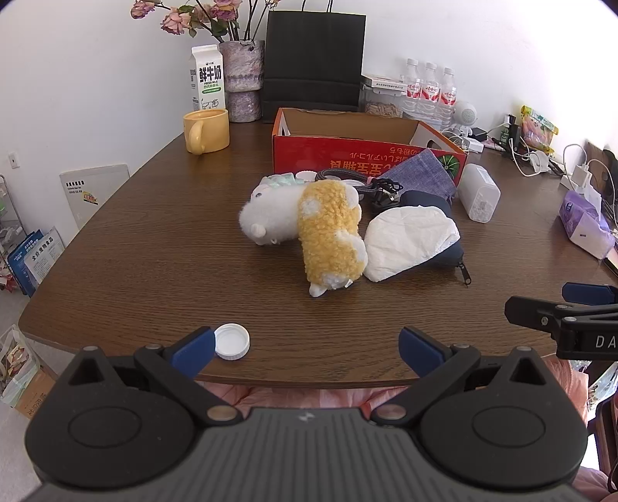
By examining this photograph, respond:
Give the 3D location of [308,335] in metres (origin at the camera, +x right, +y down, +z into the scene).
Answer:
(0.001, 0.063, 0.230)

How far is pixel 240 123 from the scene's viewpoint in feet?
2.38

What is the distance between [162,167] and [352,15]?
585 millimetres

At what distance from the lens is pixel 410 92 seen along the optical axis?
0.70 meters

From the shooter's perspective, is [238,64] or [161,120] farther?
[161,120]

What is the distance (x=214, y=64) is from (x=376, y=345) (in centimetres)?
72.1

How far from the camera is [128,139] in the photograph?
0.84 m

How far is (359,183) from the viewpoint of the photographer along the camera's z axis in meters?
0.41

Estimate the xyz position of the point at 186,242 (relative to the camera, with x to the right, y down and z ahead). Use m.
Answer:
(-0.140, -0.018, 0.314)

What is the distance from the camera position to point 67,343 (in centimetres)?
19.4

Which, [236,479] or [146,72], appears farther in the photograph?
[146,72]

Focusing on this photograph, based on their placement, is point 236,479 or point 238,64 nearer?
point 236,479

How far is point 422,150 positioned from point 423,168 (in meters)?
0.03

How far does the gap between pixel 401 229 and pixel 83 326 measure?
0.34 meters

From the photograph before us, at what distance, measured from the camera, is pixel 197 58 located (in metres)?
0.55

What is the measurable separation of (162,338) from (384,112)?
0.74m

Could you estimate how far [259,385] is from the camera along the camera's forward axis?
20.1cm

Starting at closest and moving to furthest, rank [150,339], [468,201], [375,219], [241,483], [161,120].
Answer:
1. [241,483]
2. [150,339]
3. [375,219]
4. [468,201]
5. [161,120]

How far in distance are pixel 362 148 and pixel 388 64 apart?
52.3 centimetres

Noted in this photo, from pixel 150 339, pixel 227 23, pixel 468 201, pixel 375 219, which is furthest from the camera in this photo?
pixel 227 23

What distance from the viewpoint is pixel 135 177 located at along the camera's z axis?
1.494 feet

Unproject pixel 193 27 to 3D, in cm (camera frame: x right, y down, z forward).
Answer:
(-28.0, -56.8, 49.9)

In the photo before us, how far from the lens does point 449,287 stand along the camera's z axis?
0.28 meters
